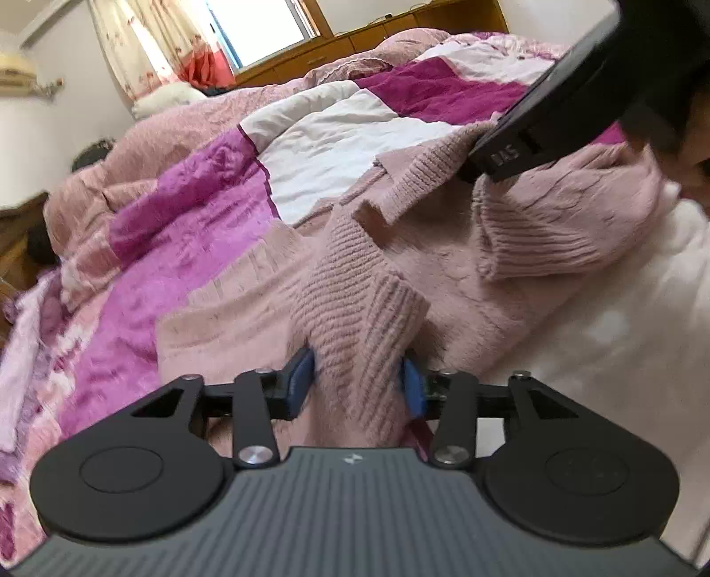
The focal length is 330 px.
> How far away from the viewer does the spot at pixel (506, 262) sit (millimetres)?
155
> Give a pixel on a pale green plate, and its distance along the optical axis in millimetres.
Pale green plate not visible.
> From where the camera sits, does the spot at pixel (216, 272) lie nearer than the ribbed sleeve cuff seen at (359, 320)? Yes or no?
No.
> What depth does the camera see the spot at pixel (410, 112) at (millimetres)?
583
